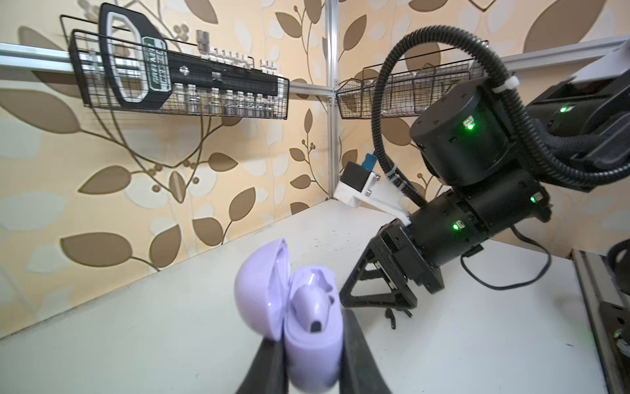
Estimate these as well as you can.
Q: Does point (329, 123) lie farther from the camera than the lid at (259, 293)? (yes/no)
A: Yes
Q: Pick the nearer of point (417, 326) and the open lavender charging case at (315, 355). Answer in a sentence.
A: Weighing point (417, 326) against the open lavender charging case at (315, 355) for camera distance, the nearer is the open lavender charging case at (315, 355).
Q: how far the open lavender charging case at (315, 355) from the lid at (259, 293)
(Unit: cm) Answer in a sentence.
A: The lid at (259, 293) lies at a distance from the open lavender charging case at (315, 355) of about 2.5 cm.
Q: How far into the scene is point (369, 56), counting from the camera (cm)? Tell me briefly.
A: Along the camera's viewing axis, point (369, 56) is 76.9 cm out.
